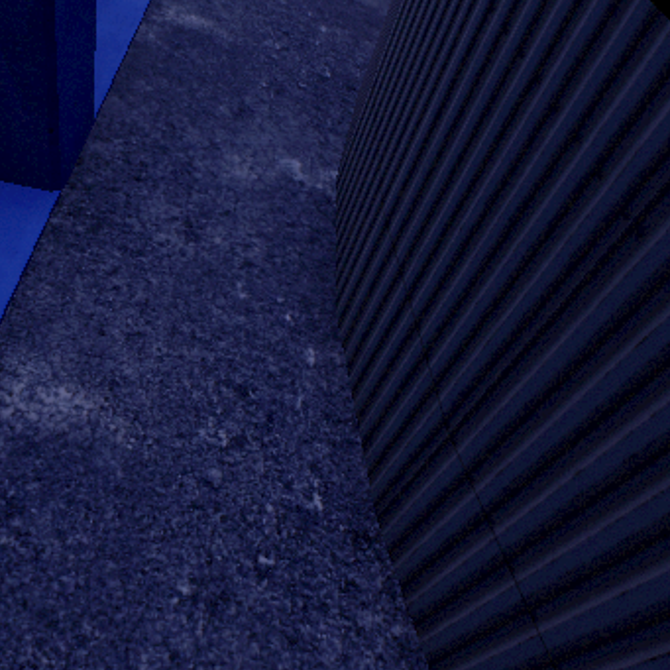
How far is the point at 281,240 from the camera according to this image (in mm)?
4738

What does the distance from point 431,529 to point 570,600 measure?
0.88m

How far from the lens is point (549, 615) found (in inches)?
93.8

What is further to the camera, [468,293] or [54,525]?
[54,525]

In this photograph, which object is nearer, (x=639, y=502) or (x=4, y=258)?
(x=639, y=502)

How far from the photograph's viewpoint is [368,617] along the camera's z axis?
327 centimetres

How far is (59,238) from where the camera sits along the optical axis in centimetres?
413

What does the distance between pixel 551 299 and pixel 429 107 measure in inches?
57.5

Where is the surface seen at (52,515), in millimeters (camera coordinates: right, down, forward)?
(-1391, 876, 3093)

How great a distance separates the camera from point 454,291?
9.42 feet

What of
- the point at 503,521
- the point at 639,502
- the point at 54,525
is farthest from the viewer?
the point at 54,525

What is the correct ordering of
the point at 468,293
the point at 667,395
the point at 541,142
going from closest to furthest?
the point at 667,395 → the point at 541,142 → the point at 468,293

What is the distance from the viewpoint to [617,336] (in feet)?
6.50

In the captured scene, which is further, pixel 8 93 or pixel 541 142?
pixel 8 93

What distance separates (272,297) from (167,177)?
53.7 inches

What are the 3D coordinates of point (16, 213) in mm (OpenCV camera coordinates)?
(-2132, -823, 4090)

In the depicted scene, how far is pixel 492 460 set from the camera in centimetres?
261

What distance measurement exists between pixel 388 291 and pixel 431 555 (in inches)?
55.1

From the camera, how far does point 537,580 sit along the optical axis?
2422 millimetres

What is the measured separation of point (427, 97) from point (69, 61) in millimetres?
2313

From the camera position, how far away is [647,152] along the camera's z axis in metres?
1.84

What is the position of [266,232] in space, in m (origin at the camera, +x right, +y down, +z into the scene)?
(-0.53, -0.79, 4.74)

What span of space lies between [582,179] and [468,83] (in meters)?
0.99
